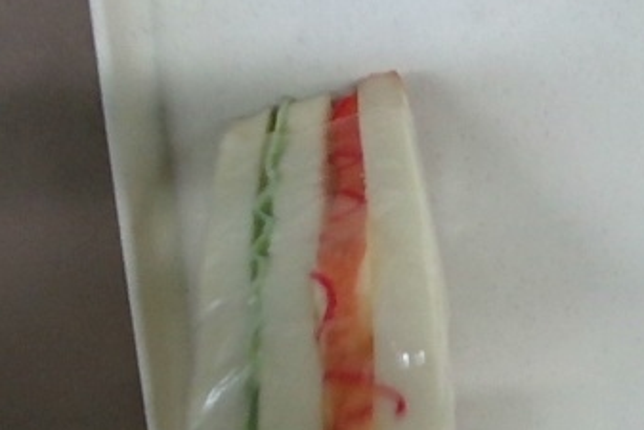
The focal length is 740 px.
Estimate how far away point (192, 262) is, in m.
0.206
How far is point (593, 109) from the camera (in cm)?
19.8
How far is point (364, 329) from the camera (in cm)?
12.4
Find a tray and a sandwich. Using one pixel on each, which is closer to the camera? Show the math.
Tray: at (616, 16), depth ~ 19.1 cm
Sandwich: at (320, 398), depth ~ 11.8 cm
Depths: 11.8 < 19.1
Closer: sandwich
